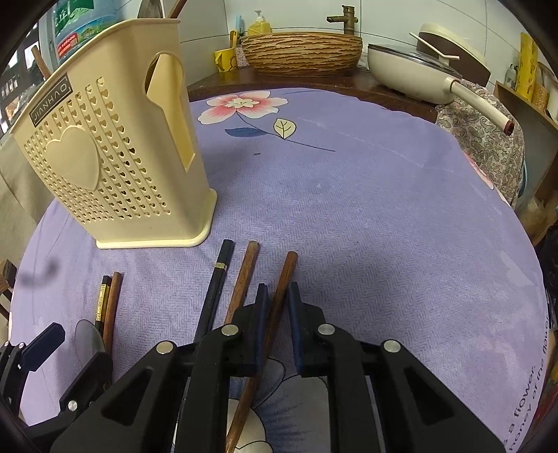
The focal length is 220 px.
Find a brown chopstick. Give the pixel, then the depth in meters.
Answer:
(284, 279), 0.128 meters

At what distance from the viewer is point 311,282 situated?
0.129 metres

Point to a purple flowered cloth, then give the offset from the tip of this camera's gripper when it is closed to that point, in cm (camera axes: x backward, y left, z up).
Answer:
[366, 227], offset (-2.1, -6.4, 4.2)

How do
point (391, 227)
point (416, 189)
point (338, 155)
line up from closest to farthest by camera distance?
point (391, 227) → point (416, 189) → point (338, 155)

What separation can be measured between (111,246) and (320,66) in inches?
23.38

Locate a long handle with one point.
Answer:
(481, 107)

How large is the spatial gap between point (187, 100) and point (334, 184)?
0.452ft

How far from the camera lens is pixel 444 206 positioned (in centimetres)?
15.2

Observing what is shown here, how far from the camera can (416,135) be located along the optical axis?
0.228 meters

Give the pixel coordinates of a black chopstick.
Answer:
[218,279]

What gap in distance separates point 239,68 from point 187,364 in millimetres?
966

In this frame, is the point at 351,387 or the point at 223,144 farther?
the point at 223,144

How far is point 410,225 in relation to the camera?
0.145 metres

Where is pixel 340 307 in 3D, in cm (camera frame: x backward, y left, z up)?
(-11.8, -3.6, -4.3)

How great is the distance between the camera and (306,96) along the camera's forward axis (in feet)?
1.091

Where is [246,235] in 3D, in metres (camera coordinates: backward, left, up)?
(-0.155, 0.024, -0.001)

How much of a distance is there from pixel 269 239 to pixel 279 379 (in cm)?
9.3

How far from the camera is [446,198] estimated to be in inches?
6.15

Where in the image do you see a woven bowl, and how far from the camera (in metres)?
[300, 52], 0.392 metres

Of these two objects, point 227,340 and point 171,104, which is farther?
point 171,104

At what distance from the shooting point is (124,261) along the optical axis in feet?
0.484

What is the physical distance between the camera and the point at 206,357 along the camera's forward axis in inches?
2.40
